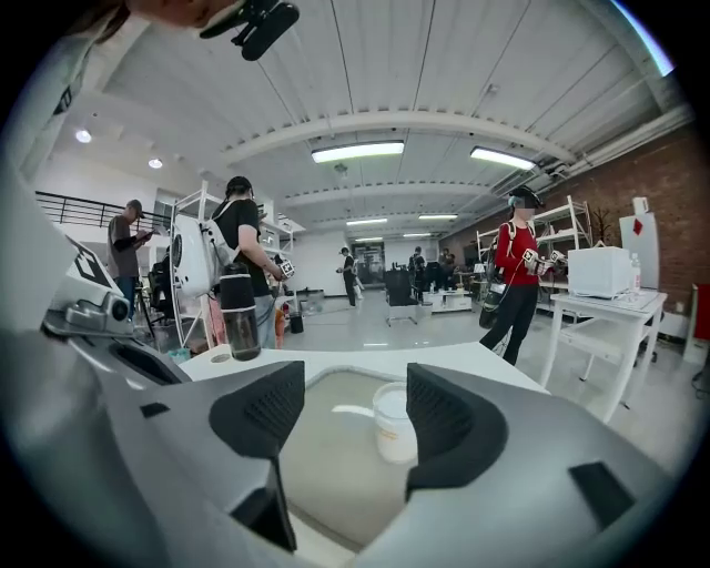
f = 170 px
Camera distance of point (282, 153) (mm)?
I'd estimate 2170 mm.

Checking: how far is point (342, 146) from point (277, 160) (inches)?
I get 50.6 in.

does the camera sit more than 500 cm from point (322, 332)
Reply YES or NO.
NO

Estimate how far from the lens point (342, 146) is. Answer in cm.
Roughly 179.5 cm from the viewpoint.

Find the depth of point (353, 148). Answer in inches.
The camera is 70.8 in from point (353, 148).

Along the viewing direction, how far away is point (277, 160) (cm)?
It's roughly 231.8 cm from the lens.

